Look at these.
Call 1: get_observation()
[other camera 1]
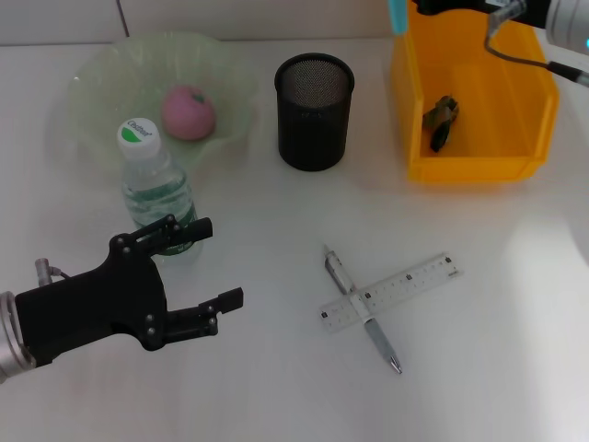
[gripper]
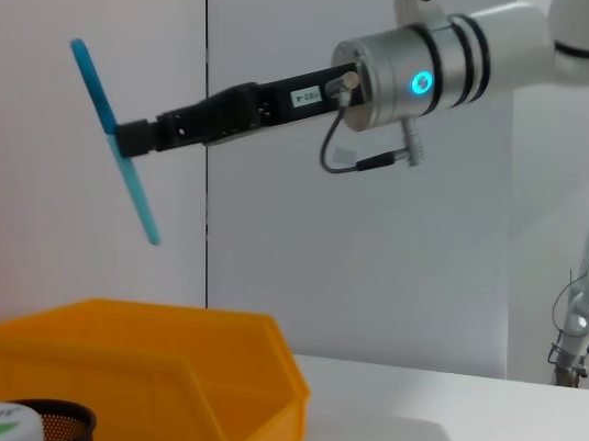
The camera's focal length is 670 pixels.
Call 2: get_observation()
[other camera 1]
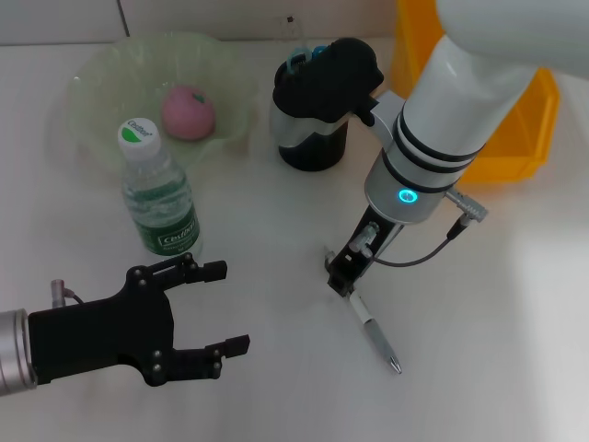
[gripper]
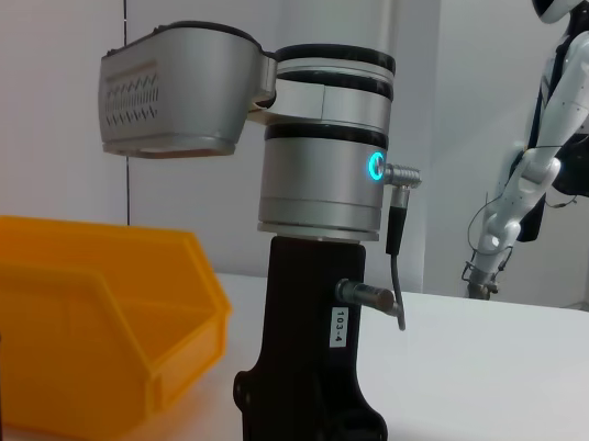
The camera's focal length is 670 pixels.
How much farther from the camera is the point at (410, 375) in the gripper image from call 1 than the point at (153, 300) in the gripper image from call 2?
26.2 centimetres
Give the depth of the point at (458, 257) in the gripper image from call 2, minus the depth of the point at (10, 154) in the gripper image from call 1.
202.3 centimetres
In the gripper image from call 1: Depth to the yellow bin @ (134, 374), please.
approx. 43.2 centimetres
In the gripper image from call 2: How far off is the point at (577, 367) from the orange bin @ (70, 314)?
approx. 43.4 centimetres
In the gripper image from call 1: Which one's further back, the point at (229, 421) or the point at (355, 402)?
the point at (355, 402)
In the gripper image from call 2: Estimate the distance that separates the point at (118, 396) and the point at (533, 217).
approx. 174.3 centimetres
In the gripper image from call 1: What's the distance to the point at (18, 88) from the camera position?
approx. 58.9 centimetres
